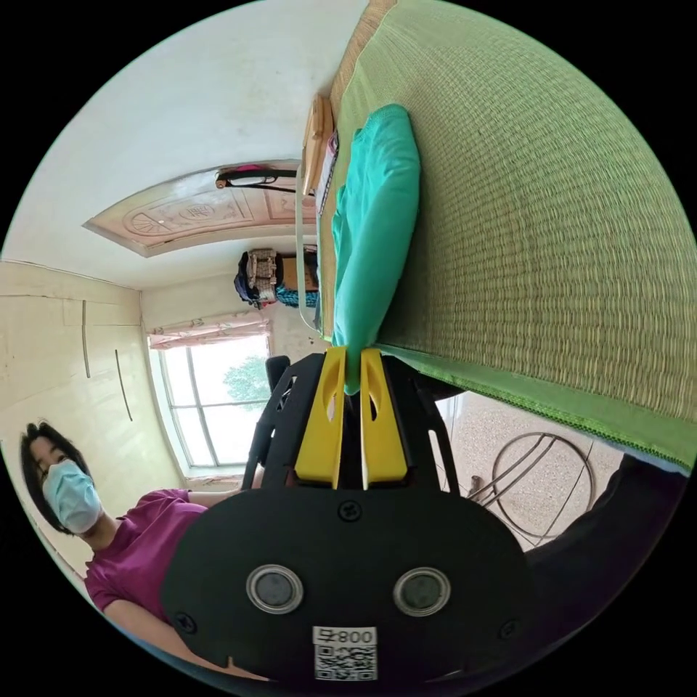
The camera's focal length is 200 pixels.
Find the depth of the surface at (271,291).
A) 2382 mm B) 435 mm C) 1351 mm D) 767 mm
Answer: A) 2382 mm
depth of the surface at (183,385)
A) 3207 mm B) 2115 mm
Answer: A) 3207 mm
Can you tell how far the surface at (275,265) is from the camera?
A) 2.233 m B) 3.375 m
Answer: A) 2.233 m
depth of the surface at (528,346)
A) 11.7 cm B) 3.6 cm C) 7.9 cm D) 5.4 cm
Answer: A) 11.7 cm
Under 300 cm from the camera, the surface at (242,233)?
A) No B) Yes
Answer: B) Yes
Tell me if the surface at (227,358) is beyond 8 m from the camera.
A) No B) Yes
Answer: A) No
